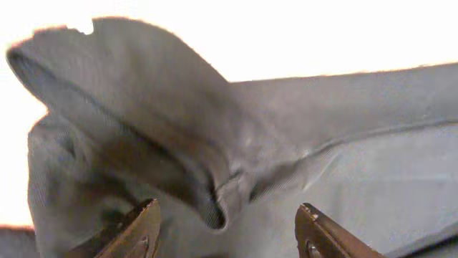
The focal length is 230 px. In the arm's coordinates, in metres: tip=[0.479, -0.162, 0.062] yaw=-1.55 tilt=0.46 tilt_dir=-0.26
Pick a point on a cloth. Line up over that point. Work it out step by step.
Cloth: pixel (215, 193)
Spot straight below the gripper: (216, 178)
Error right in the picture ≈ 0.000 m
Error up in the picture ≈ -0.009 m
Picture right, in the arm's axes = (cos(yaw), sin(yaw)) = (cos(-1.55), sin(-1.55)) = (0.021, -1.000)
Picture up, in the arm's axes = (-sin(yaw), cos(yaw)) = (1.000, 0.021)
Move = error right · picture right + error up · picture up = 0.000 · (0.021, -1.000) + (-0.009) · (1.000, 0.021) = (-0.009, 0.000) m
New position = tip + move = (0.479, -0.162) + (-0.009, 0.000) = (0.470, -0.162) m
Distance to move = √((-0.009)² + 0.000²) = 0.009 m
Lined up before moving (within 0.02 m)? 0.009 < 0.02, so yes
